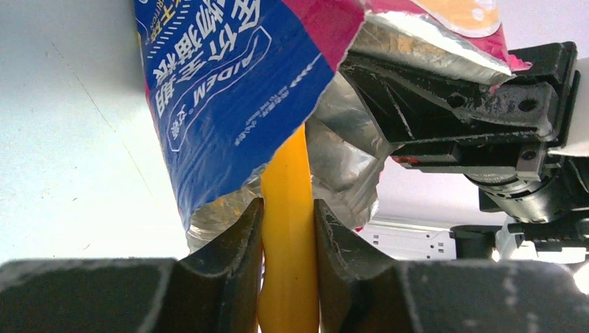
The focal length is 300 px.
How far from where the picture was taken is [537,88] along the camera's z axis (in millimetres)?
152

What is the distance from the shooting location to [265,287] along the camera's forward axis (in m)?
0.108

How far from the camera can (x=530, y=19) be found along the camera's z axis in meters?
0.533

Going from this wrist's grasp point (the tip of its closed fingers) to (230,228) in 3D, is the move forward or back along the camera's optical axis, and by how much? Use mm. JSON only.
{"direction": "back", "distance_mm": 48}

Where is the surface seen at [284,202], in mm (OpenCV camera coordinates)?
(-5, 14, 123)

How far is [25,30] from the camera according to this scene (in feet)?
0.470

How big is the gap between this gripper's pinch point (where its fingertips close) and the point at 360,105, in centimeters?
10.7

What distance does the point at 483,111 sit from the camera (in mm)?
162

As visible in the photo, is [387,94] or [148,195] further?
[148,195]

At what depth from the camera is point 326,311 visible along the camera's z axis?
3.46 inches

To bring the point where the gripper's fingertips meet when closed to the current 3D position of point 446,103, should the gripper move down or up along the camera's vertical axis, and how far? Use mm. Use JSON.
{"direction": "up", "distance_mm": 54}

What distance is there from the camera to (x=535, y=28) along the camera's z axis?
535mm

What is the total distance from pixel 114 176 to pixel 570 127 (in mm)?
280

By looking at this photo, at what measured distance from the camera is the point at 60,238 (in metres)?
0.170

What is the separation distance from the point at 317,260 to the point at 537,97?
0.140 meters

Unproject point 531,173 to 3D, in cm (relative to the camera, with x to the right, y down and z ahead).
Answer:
(12.4, 0.3, 15.7)

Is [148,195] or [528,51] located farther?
[148,195]

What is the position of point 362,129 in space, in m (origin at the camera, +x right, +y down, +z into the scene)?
(0.050, -0.029, 0.227)

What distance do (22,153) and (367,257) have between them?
17.1cm

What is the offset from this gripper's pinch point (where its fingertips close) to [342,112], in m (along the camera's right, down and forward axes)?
(0.037, -0.058, 0.072)

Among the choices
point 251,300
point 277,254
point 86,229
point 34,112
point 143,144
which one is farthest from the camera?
point 143,144

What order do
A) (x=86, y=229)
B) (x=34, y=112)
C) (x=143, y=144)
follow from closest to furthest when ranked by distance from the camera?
(x=34, y=112) → (x=86, y=229) → (x=143, y=144)

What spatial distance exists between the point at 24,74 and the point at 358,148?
0.201 metres

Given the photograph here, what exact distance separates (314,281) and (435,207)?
2.644 feet

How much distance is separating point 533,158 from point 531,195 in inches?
3.05

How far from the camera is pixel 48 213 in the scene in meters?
0.162

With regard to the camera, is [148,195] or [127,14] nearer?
[127,14]
